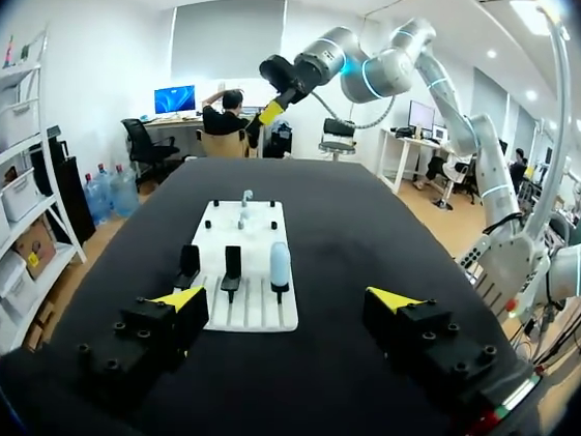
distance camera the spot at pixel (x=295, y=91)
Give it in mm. 338 mm
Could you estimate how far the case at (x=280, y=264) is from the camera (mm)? 247 mm
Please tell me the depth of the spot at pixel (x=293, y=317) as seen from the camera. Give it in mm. 239 mm
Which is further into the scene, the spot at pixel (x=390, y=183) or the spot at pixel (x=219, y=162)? the spot at pixel (x=390, y=183)
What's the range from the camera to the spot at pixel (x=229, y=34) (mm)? 1967 mm
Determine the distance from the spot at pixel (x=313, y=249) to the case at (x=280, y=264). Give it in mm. 124 mm
